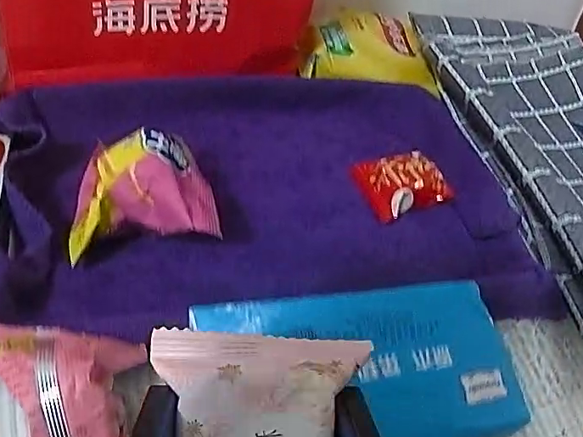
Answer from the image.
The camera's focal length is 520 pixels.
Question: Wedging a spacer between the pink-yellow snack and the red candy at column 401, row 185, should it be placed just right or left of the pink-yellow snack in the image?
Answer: right

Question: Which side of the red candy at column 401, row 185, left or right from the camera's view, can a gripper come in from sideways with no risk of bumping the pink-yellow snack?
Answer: right

